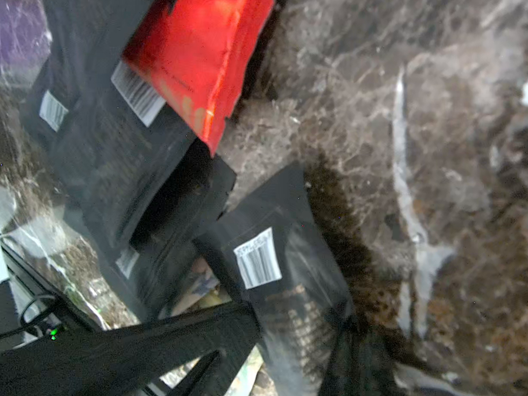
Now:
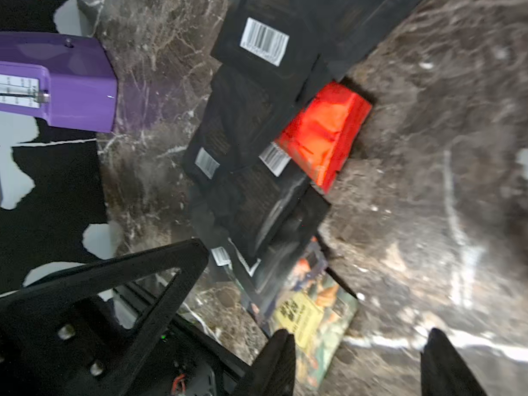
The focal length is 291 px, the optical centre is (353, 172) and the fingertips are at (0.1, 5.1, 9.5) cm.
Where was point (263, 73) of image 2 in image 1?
out of view
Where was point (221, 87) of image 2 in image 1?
out of view
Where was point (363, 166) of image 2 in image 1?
[271, 111]
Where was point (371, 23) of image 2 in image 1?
out of view
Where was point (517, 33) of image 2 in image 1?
out of view
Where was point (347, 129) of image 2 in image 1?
[239, 44]
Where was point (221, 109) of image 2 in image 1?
[54, 16]
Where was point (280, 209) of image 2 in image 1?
[156, 178]
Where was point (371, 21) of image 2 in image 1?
out of view
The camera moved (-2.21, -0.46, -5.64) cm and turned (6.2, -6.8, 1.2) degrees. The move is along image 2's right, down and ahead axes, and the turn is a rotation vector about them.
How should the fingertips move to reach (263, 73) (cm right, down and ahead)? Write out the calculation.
In image 1: out of view, so can't triangulate
Depth by eye ≈ 16.6 cm
Right of the camera ≈ -5.2 cm
Down from the camera ≈ -5.3 cm
From the fingertips = (right, down, depth) − fingertips = (-5.2, -5.3, 16.6) − (0.1, 5.1, 9.5) = (-5.3, -10.4, 7.1) cm
If I closed now, would that point be between the fingertips? no
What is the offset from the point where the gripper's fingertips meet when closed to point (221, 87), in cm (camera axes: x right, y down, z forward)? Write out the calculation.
In image 1: out of view, so can't triangulate
Depth by eye ≈ 19.9 cm
Right of the camera ≈ -9.1 cm
Down from the camera ≈ -5.5 cm
From the fingertips = (right, down, depth) − fingertips = (-9.1, -5.5, 19.9) − (0.1, 5.1, 9.5) = (-9.2, -10.6, 10.4) cm
If I closed now, would that point be between the fingertips? no
